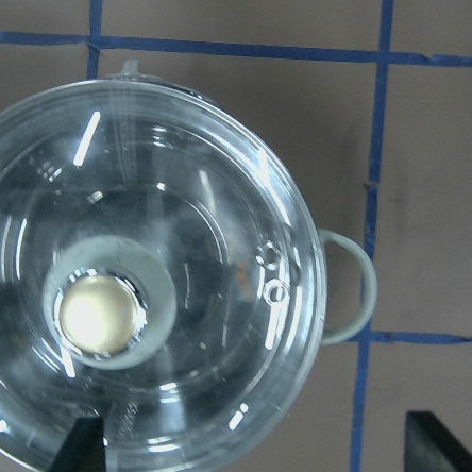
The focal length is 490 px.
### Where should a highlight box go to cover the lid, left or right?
Left.

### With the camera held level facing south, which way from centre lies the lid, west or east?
East.

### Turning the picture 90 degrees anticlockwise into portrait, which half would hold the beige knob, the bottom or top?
Bottom.

